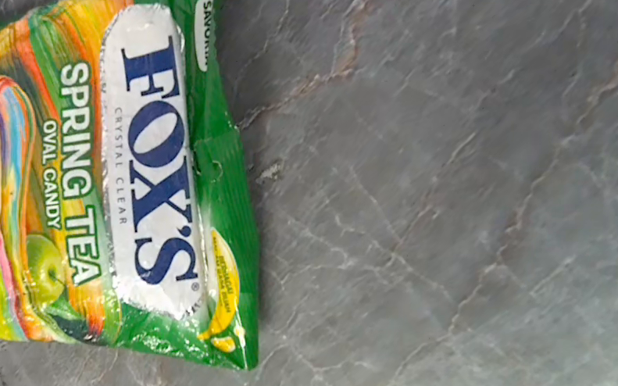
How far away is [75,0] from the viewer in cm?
16.9

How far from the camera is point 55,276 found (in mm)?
166

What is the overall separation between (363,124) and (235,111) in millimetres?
42

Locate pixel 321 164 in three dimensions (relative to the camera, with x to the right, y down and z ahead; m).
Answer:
(0.002, -0.009, 0.173)

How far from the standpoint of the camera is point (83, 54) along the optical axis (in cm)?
16.9

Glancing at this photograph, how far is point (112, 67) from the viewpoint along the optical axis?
6.61 inches

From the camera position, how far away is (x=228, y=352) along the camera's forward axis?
0.566 feet

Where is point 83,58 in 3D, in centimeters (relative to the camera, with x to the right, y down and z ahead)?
(-7.8, -4.4, 16.9)

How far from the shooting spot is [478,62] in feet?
0.521

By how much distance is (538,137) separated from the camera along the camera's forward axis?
0.157 metres

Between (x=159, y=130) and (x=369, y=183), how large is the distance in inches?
2.66

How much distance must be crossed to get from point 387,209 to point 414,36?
48 millimetres

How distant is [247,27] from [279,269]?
0.077 meters

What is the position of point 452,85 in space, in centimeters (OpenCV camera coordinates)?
(3.8, -2.9, 16.1)

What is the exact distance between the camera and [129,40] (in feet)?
0.543

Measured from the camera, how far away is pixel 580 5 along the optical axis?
151 mm

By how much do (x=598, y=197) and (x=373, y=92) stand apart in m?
0.062

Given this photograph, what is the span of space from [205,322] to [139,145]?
0.058 metres
